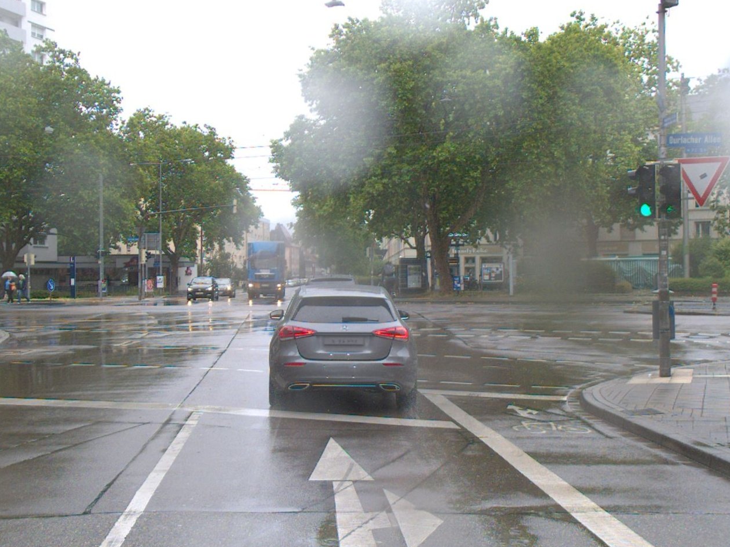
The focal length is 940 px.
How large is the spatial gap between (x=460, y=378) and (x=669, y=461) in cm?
292

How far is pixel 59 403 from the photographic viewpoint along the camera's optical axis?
38.9 ft

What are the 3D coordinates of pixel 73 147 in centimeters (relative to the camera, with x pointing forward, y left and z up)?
(7300, 2302, 954)

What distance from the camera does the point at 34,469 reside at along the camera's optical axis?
7.59m

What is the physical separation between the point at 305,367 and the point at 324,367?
0.71ft

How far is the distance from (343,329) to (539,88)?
46.1m

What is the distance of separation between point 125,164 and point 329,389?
72.0m

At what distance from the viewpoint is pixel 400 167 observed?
55265 mm

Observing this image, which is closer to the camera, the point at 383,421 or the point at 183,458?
the point at 183,458

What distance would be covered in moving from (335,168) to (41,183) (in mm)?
29149

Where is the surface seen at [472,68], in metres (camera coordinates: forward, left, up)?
(55.55, -6.30, 11.52)

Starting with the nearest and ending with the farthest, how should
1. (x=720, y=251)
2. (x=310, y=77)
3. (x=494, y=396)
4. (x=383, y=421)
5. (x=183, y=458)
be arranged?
(x=183, y=458) < (x=383, y=421) < (x=494, y=396) < (x=720, y=251) < (x=310, y=77)

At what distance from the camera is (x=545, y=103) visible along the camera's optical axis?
5427 cm

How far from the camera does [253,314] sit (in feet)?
34.2

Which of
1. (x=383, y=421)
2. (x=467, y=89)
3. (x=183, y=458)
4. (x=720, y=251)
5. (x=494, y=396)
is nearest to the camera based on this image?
(x=183, y=458)

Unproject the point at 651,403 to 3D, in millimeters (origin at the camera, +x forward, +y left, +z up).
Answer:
(10852, -3249, -1405)

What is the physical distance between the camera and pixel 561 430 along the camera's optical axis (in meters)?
9.45

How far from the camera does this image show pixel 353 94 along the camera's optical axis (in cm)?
5509

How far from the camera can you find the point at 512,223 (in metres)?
65.8

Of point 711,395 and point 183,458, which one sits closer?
point 183,458

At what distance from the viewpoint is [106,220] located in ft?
244

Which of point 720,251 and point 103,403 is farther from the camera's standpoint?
point 720,251

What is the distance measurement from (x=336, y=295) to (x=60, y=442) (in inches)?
134
